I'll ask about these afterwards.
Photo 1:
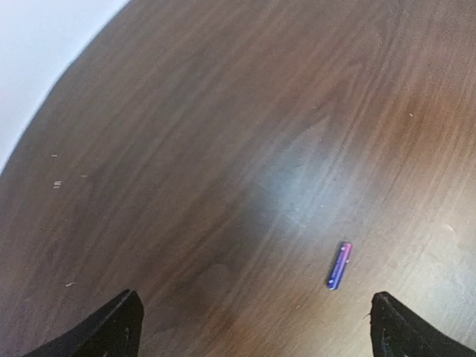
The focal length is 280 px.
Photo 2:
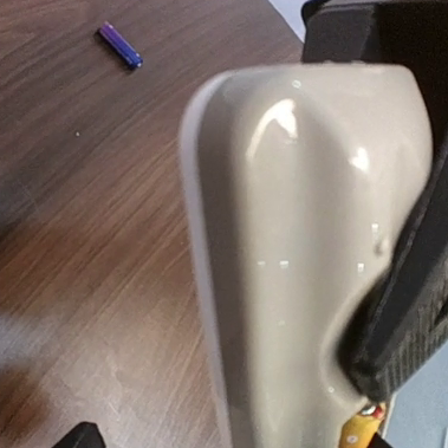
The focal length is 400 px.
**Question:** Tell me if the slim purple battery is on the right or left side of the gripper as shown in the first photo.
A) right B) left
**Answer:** A

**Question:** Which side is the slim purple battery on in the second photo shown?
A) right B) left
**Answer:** B

